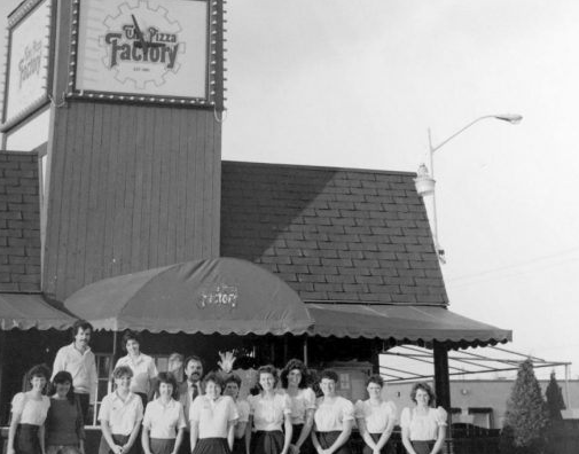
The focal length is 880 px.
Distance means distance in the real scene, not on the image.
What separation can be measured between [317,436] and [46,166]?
6944 millimetres

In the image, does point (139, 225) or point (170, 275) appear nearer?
point (170, 275)

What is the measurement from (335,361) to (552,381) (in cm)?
541

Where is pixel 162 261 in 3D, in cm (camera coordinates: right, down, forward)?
(-203, 56, 1400)

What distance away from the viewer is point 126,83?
47.3 ft

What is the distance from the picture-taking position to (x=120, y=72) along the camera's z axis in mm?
14417

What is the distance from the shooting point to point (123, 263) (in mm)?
13794

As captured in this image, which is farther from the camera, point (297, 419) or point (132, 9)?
point (132, 9)

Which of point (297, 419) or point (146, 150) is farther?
point (146, 150)

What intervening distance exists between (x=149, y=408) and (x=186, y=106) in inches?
268

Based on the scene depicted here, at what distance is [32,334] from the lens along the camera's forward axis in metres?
13.3

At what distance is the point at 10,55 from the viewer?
1623 cm

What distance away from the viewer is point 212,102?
48.1 feet

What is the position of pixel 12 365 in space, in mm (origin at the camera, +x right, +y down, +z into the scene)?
(-4182, 2083, 13122)

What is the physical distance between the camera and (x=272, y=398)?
928cm

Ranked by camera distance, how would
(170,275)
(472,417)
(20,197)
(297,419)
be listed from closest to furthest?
(297,419)
(170,275)
(20,197)
(472,417)

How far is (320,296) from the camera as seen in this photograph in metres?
14.4

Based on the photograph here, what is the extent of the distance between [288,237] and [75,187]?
143 inches

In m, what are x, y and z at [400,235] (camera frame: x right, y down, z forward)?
(1.94, 0.15, 15.61)

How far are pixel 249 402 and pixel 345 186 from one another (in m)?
7.27

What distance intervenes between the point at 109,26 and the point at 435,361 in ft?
25.3

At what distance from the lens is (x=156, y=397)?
9165 mm

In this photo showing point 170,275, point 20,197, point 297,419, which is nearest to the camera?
point 297,419
